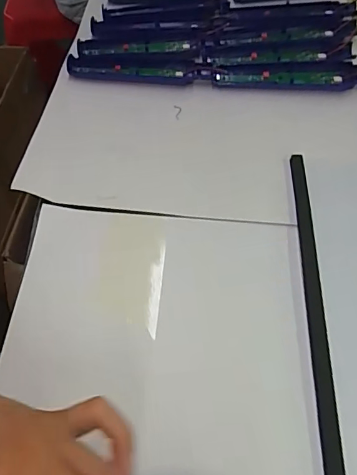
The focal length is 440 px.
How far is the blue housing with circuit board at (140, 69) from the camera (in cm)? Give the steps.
Opposite edges: (66, 66), (197, 74)
True span ≈ 16.1 cm
Apparent span = √((197 − 66)² + (74 − 66)²) = 131 px
Distance = focal length × true span / apparent span = 440 × 16.1 / 131 = 54.1 cm
